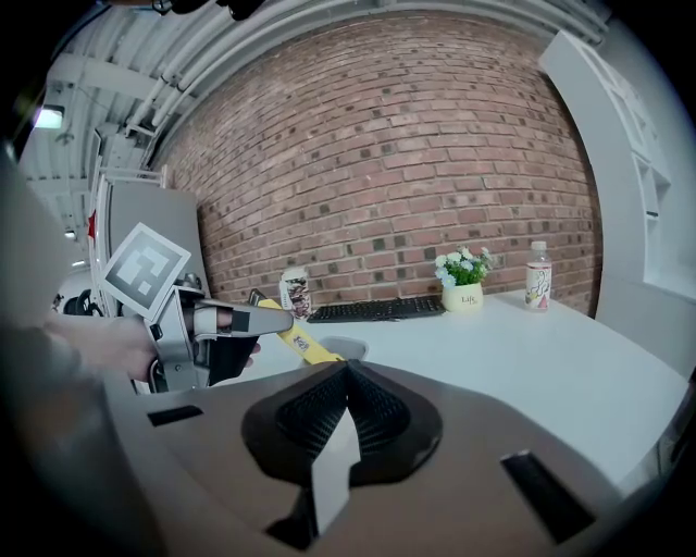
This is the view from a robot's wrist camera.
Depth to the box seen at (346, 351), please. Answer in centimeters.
23.6
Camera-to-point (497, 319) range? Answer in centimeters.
32.1
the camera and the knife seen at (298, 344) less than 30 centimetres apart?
Yep
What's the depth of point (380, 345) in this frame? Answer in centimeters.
35.3
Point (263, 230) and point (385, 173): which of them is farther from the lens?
point (263, 230)
